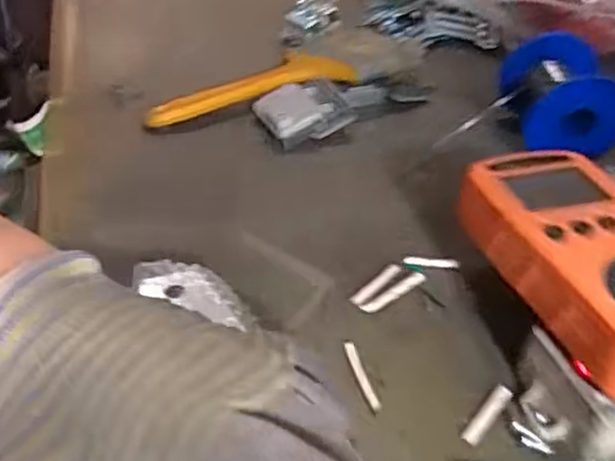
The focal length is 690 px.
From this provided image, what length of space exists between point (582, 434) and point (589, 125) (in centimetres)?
23.2

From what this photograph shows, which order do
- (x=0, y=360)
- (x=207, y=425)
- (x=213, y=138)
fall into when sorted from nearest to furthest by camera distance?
1. (x=207, y=425)
2. (x=0, y=360)
3. (x=213, y=138)

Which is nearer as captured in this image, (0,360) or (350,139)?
(0,360)

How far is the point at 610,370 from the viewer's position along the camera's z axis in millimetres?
267

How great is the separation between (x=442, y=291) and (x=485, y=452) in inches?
3.61

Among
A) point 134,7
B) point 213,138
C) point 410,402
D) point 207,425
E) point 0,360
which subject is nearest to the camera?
point 207,425

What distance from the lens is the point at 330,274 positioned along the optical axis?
0.36m

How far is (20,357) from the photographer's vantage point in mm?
237

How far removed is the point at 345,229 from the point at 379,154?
7.9cm

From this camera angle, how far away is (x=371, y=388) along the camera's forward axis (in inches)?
12.35

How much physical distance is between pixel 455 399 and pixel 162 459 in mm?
154

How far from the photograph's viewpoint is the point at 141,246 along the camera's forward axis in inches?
14.07

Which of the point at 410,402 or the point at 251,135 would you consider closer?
the point at 410,402

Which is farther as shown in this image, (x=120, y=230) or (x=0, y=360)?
(x=120, y=230)

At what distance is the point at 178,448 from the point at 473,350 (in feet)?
0.58

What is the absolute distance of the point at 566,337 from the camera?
288 mm

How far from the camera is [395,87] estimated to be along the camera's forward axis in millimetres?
493

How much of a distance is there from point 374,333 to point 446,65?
0.30m

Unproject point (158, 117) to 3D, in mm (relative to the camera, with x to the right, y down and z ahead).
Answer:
(-96, -73, 433)

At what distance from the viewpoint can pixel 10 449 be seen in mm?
222

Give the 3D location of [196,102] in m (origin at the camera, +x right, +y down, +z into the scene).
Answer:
(-0.072, -0.084, 0.441)

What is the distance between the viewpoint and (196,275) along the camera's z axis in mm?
326

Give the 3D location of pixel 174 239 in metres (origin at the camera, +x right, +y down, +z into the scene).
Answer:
(-0.071, 0.004, 0.362)
